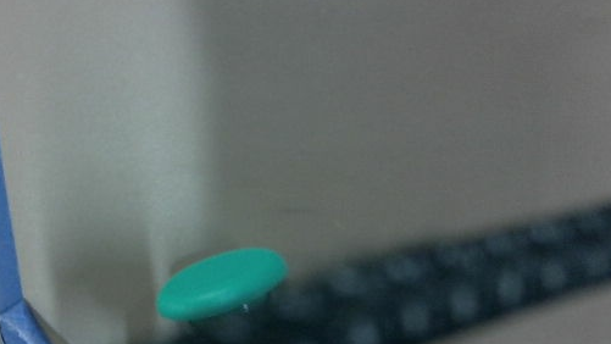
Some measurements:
The maximum extent of the green cap near (226,281) is roughly 38mm.
